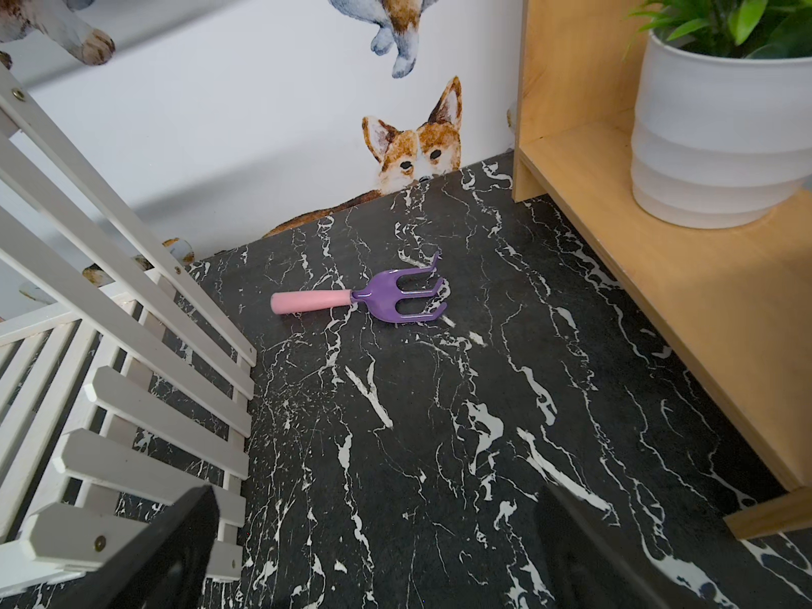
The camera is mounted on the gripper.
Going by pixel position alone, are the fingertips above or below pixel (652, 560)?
In the image, the fingertips are above pixel (652, 560).
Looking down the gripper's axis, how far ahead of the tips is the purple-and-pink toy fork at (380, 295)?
29.5 centimeters ahead.
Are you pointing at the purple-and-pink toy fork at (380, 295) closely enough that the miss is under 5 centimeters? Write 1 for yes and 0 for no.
0
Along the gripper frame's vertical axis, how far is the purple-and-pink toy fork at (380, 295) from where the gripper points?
It's 7.4 centimeters down in the gripper's frame.
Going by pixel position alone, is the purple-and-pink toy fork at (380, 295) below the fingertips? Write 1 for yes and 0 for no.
0.
